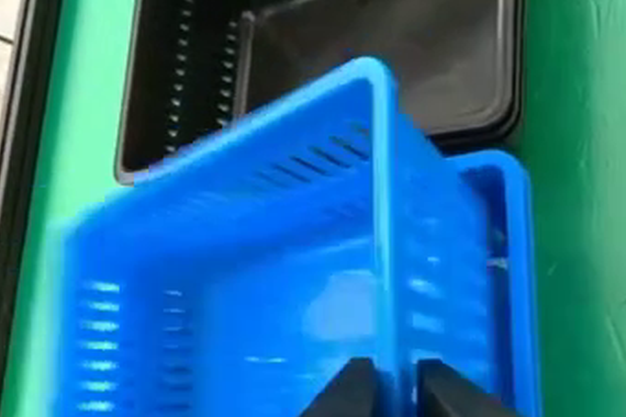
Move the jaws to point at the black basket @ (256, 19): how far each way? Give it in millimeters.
52 mm left, 80 mm up
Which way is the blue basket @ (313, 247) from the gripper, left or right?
Left
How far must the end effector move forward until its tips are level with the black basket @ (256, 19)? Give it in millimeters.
204 mm
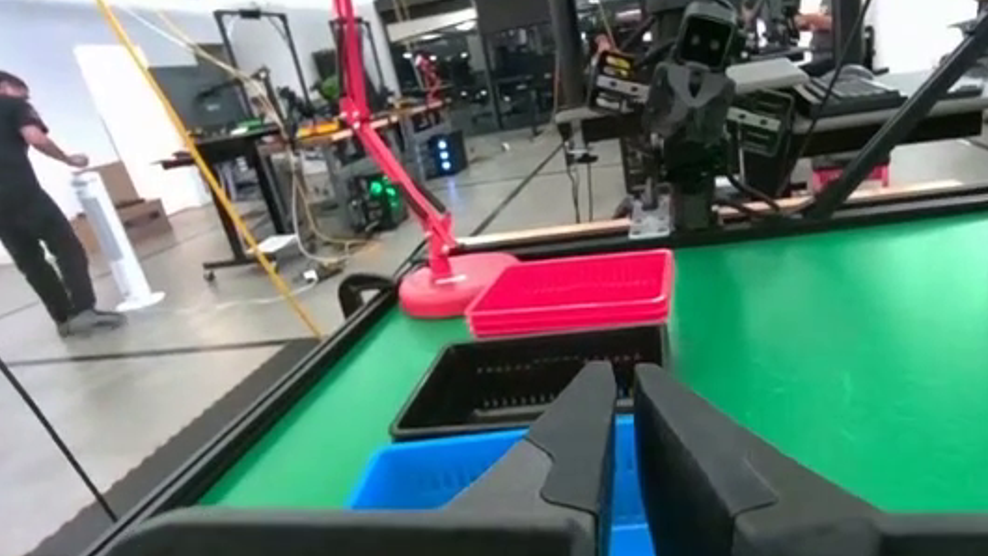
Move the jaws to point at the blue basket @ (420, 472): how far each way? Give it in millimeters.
84 mm left, 136 mm down
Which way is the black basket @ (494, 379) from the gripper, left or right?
Left
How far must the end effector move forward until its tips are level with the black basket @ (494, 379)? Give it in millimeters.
284 mm
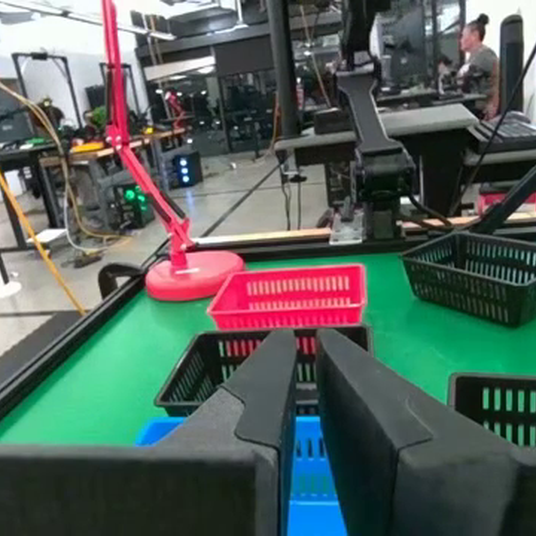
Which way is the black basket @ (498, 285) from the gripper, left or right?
Right
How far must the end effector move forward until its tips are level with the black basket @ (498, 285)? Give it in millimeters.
334 mm
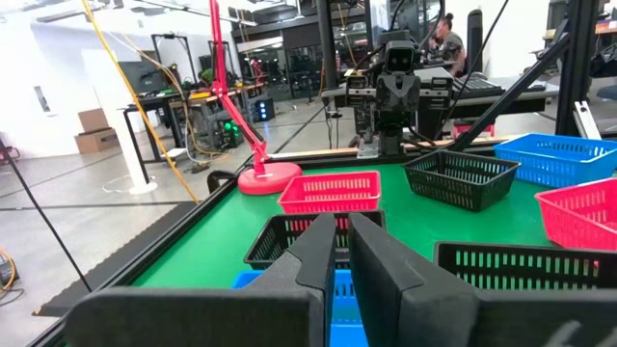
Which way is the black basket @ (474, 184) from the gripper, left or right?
Right
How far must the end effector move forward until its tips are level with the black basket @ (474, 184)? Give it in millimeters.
327 mm
